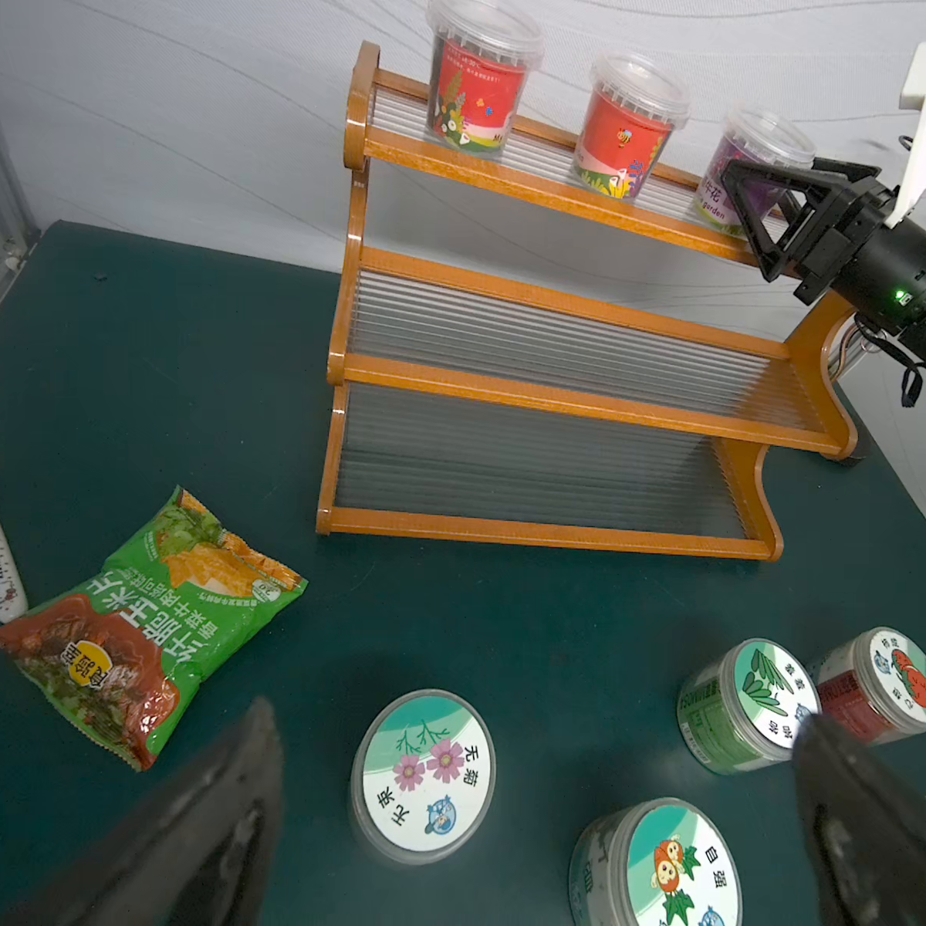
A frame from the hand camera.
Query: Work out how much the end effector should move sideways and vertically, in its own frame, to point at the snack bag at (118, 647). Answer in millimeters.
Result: 264 to the left, 165 down
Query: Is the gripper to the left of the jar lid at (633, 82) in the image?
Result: Yes
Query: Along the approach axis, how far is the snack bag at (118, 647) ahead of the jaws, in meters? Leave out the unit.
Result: 0.176
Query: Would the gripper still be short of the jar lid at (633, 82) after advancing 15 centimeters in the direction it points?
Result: Yes
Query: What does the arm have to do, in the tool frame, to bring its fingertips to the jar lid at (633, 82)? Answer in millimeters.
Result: 58 to the right, 132 up, 320 forward
